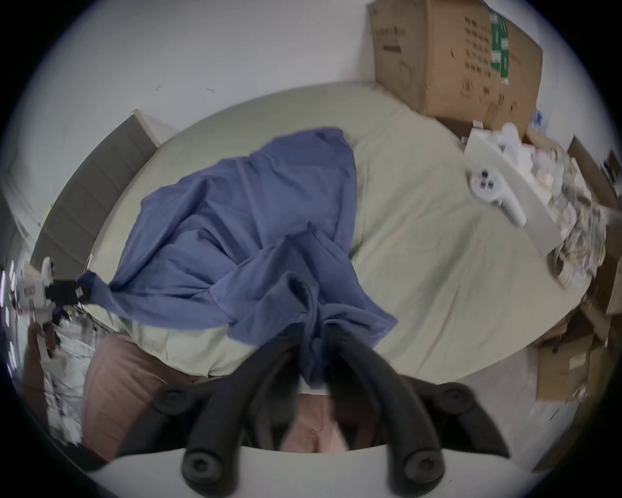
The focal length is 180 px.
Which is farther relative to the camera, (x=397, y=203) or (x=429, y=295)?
(x=397, y=203)

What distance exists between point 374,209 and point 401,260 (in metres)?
0.08

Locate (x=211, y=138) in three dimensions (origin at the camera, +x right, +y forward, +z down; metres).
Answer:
(-0.351, 0.508, -0.390)

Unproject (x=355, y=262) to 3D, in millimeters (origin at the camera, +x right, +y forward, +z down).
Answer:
(51, 206, 15)

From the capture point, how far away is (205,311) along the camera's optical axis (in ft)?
0.64

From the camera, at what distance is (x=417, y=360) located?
0.475ft

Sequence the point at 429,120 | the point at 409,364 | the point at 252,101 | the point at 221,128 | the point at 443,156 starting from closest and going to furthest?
the point at 409,364 → the point at 443,156 → the point at 429,120 → the point at 221,128 → the point at 252,101

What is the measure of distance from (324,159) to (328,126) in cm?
17.9

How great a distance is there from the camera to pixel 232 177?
0.979 feet

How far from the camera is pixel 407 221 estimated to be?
219mm

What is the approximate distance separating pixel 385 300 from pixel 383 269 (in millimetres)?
35

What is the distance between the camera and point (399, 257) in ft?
0.65

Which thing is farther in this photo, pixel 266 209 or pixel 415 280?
pixel 266 209

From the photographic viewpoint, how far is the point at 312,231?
21.2 centimetres

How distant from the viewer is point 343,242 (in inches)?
8.49

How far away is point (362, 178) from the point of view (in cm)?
26.8

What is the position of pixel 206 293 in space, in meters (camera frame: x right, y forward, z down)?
(-0.134, 0.207, 0.056)

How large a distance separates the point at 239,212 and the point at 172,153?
26.83 inches

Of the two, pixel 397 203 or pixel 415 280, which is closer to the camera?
pixel 415 280

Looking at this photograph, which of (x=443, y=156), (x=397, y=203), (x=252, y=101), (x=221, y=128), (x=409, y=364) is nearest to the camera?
(x=409, y=364)

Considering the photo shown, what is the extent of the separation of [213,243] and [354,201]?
0.21m

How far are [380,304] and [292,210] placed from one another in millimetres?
158

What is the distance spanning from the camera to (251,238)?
9.06 inches
